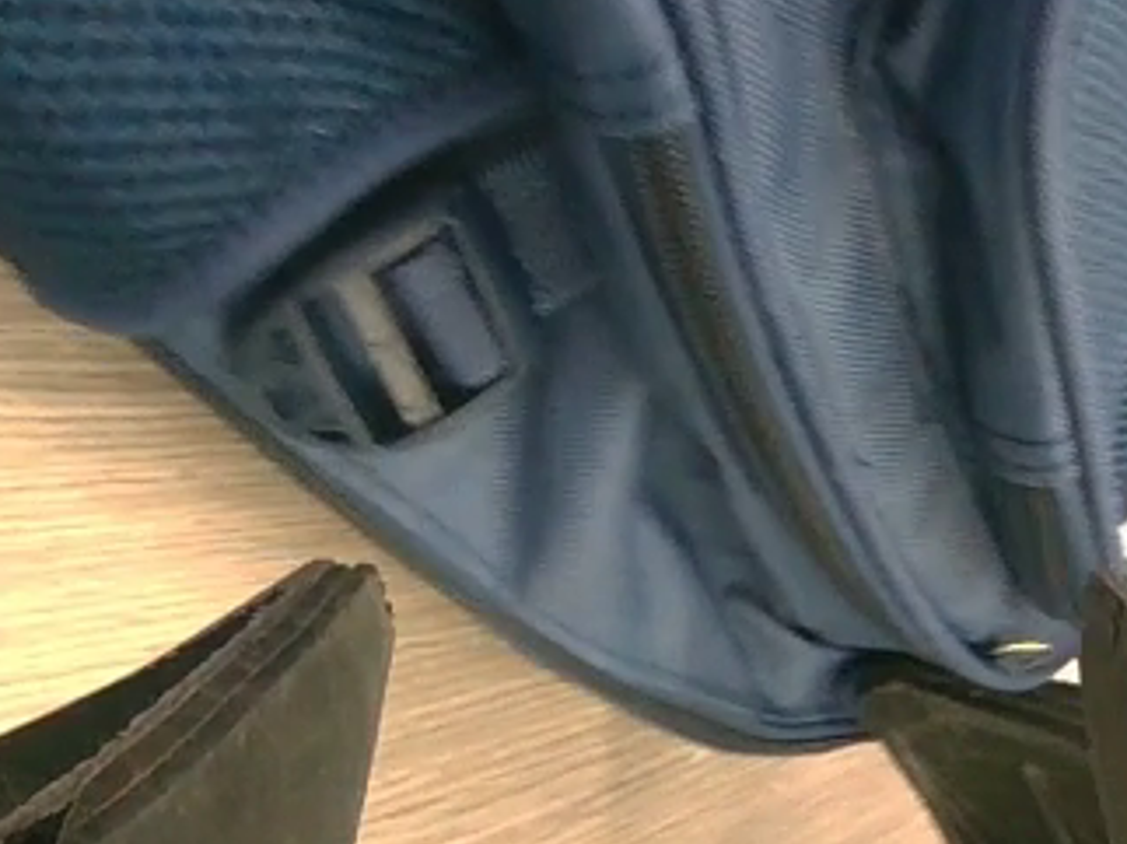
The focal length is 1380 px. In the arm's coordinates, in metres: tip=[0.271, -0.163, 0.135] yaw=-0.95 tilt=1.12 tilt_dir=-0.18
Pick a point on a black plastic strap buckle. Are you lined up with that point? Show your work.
Black plastic strap buckle: at (393, 330)
Going straight down, the gripper lands at: (93, 452)
Gap right in the image: about 0.000 m
Gap up in the image: about 0.024 m
Image right, in the arm's axes = (cos(yaw), sin(yaw)) = (cos(-0.95), sin(-0.95)) = (0.582, -0.813)
Image up, in the arm's axes = (-sin(yaw), cos(yaw)) = (0.813, 0.582)
Move = gap right * image right + gap up * image up = 0.000 * (0.582, -0.813) + 0.024 * (0.813, 0.582) = (0.020, 0.014) m
Goal = tip + move = (0.271, -0.163) + (0.020, 0.014) = (0.291, -0.149) m
Distance to move = sqrt(0.020^2 + 0.014^2) = 0.024 m
Lined up (within 0.02 m)? 0.024 >= 0.02, so no
